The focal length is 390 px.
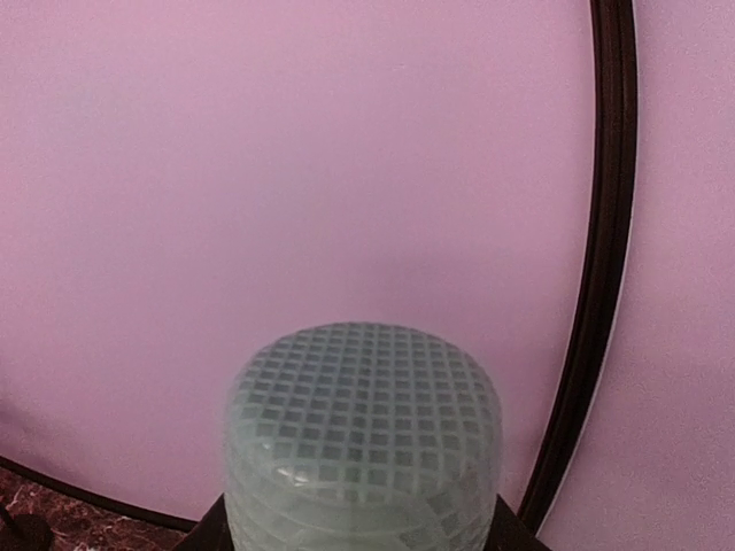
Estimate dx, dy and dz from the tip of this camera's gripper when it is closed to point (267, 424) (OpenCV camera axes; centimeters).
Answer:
(-1.3, -3.1, -4.1)

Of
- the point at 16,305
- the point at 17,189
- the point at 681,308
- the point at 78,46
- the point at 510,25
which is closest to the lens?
the point at 681,308

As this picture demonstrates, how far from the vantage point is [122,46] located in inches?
11.57

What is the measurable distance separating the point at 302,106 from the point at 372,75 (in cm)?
6.4

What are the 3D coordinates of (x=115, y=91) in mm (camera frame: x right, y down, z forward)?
(-239, -183, 310)

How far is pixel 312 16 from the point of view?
281mm

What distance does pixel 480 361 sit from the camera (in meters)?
0.375

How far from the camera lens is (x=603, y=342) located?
1.081 ft

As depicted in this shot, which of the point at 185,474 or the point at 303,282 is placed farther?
the point at 185,474

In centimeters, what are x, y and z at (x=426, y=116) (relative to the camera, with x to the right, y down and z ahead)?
(5.8, -13.2, 30.4)

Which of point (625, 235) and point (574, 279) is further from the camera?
point (574, 279)

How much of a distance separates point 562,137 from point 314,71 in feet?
0.725

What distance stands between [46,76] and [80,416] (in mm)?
463

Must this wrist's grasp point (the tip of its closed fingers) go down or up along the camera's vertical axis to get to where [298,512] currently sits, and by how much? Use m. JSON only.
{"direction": "up", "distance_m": 0.020}

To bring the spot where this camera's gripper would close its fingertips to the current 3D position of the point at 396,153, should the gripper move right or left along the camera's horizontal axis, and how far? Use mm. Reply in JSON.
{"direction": "right", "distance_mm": 33}

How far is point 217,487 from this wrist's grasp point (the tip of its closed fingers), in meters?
0.490

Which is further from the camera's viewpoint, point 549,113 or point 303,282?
point 303,282

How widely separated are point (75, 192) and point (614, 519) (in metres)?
0.643

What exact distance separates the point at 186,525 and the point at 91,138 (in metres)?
0.565

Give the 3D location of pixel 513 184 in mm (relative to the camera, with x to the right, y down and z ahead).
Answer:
(136, -80, 317)

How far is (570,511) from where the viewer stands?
360 millimetres

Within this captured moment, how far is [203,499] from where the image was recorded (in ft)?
1.599

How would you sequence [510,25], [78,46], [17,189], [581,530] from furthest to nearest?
[17,189], [581,530], [78,46], [510,25]

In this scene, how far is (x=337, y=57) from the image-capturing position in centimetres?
29.3

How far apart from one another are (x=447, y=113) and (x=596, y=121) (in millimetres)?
137

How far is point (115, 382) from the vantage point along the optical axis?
1.405 ft

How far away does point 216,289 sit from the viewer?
1.220 ft
